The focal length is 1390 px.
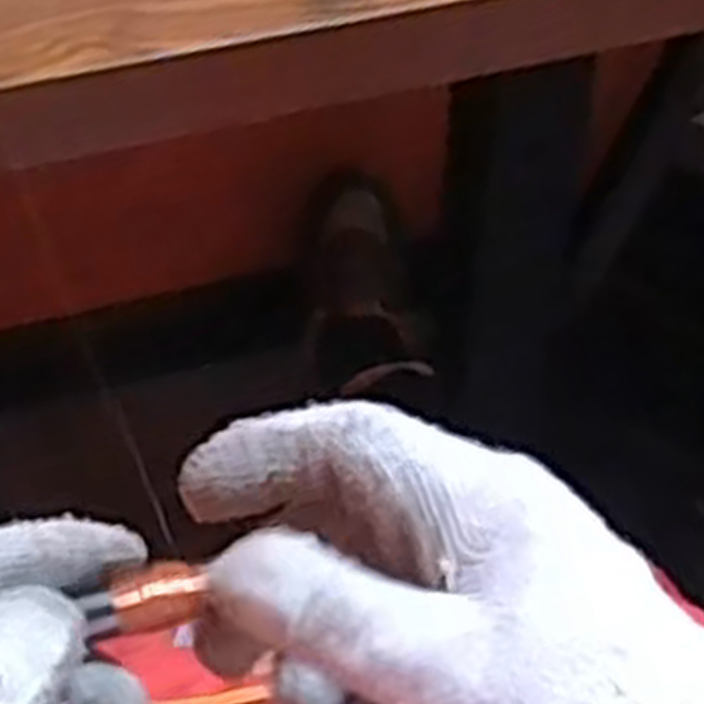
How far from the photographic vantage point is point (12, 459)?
1203 millimetres

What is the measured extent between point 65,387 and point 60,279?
0.765ft

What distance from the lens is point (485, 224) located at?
1.180 meters

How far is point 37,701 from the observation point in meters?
0.320

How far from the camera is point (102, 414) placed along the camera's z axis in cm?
121.5

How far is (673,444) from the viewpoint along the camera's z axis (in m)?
1.298

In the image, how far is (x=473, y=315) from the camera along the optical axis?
1221mm

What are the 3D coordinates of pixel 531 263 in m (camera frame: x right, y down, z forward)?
(0.149, -0.074, 1.211)

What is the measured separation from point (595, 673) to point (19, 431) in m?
0.950

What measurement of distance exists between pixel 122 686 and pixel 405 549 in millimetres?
80

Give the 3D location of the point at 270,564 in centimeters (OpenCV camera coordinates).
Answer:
(-1.9, 5.1, 33.1)

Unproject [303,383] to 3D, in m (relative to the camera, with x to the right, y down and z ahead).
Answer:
(-0.042, 0.027, 1.204)

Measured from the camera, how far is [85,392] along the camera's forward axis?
1.214 metres

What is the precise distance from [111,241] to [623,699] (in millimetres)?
1160

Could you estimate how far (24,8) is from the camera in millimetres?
605

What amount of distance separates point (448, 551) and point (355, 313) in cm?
88.1

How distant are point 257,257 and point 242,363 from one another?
268 millimetres

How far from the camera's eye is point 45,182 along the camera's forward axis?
1381 mm
